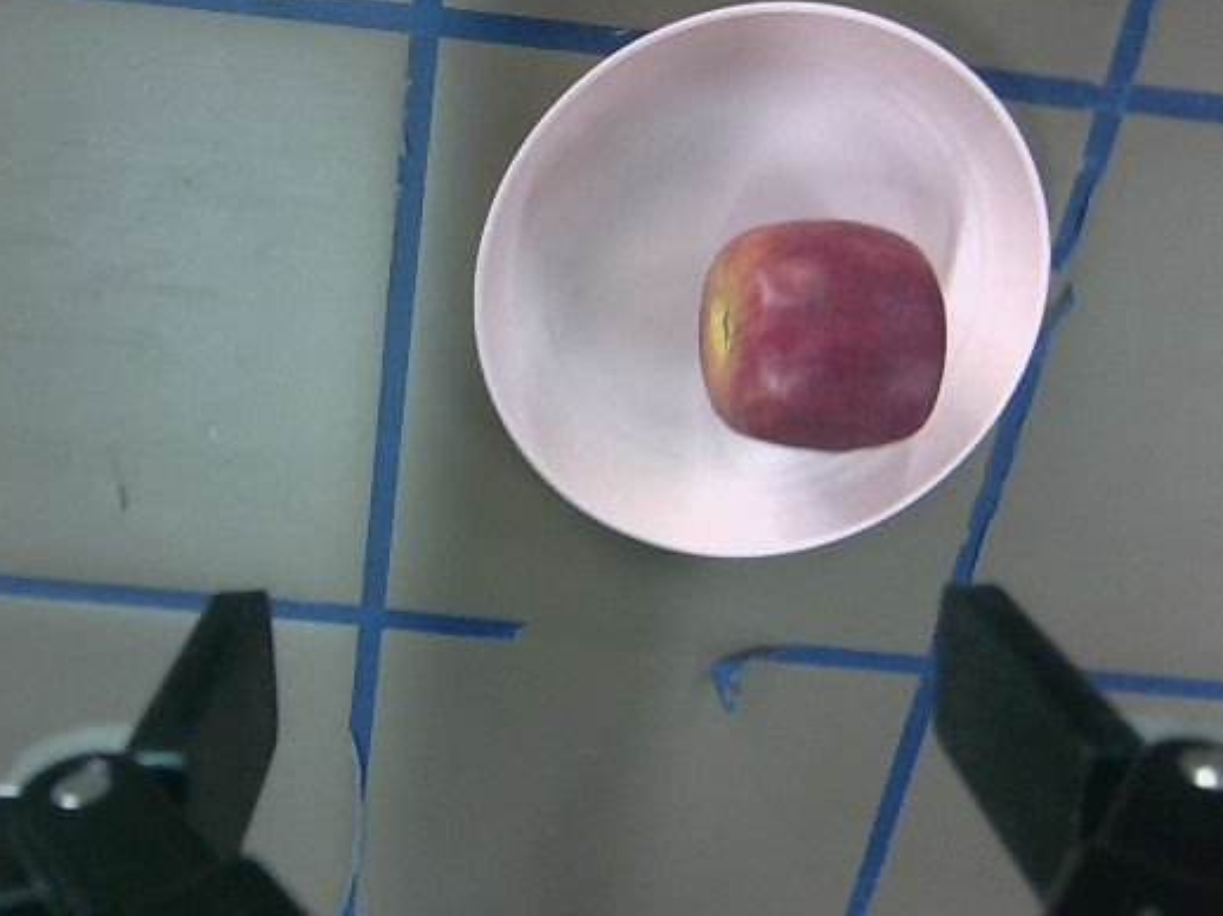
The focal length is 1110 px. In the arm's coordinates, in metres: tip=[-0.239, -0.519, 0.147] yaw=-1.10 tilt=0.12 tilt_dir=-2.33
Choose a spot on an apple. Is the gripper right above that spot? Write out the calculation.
Apple: at (825, 331)
Going straight down, the gripper lands at: (542, 249)
Error right in the image ≈ 0.080 m
Error up in the image ≈ -0.013 m
Image right, in the arm's axes = (cos(yaw), sin(yaw)) = (cos(-1.10), sin(-1.10)) = (0.454, -0.891)
Image up, in the arm's axes = (-sin(yaw), cos(yaw)) = (0.891, 0.454)
Move = error right × image right + error up × image up = 0.080 × (0.454, -0.891) + (-0.013) × (0.891, 0.454) = (0.025, -0.077) m
New position = tip + move = (-0.239, -0.519) + (0.025, -0.077) = (-0.214, -0.596) m
Distance to move = √(0.025² + (-0.077)²) = 0.081 m
Lined up (within 0.02 m)? 0.081 ≥ 0.02, so no
